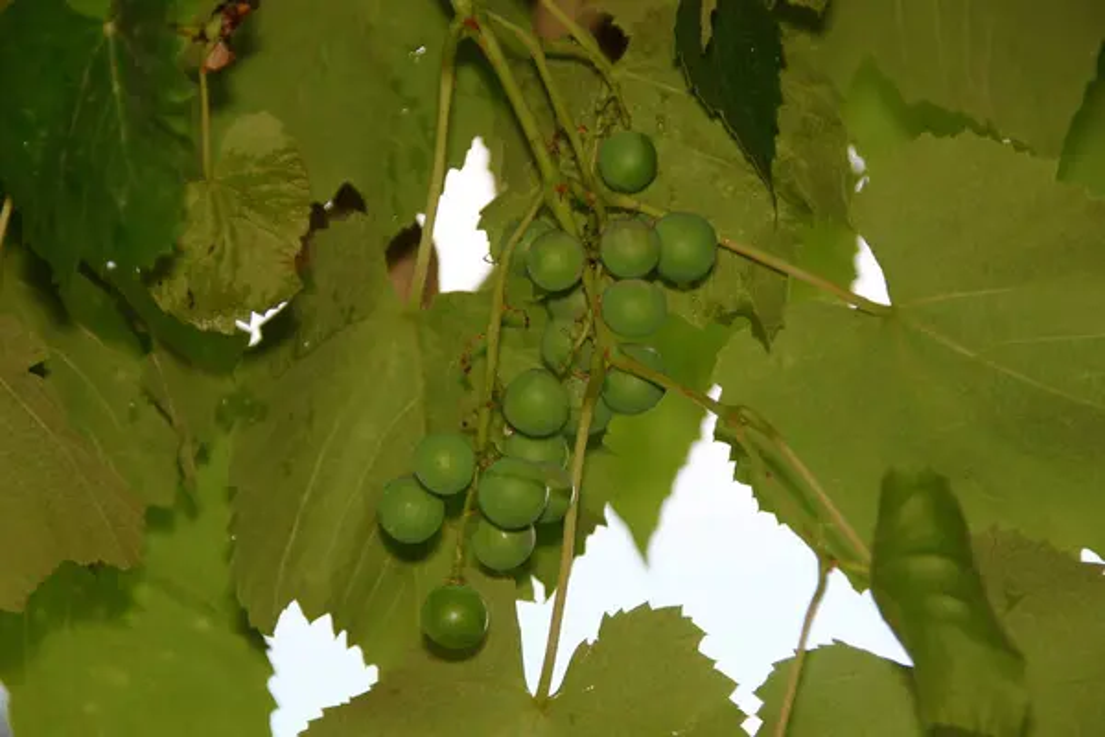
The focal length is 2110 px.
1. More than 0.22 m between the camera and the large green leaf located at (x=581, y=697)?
yes
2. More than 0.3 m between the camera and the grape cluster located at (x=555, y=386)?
yes
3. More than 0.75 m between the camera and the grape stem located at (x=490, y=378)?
no
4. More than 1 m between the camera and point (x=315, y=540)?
no
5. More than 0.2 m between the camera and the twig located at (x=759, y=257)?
yes
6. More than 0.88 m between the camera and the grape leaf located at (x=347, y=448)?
no
